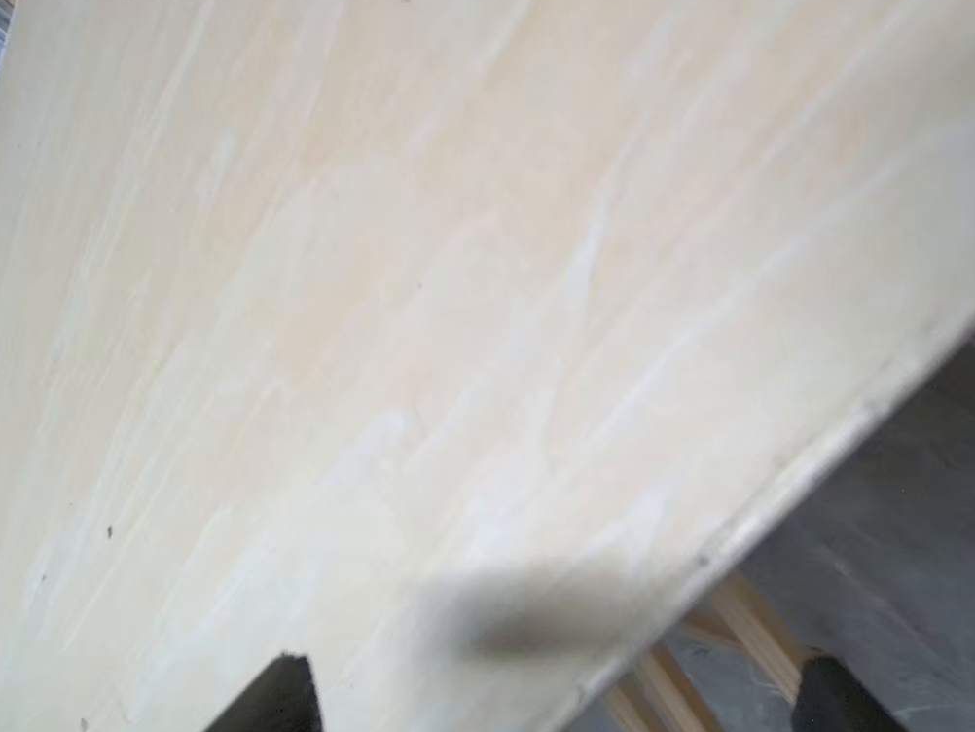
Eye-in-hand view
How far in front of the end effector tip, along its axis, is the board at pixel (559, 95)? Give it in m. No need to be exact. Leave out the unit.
0.04

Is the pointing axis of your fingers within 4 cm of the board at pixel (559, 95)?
nope

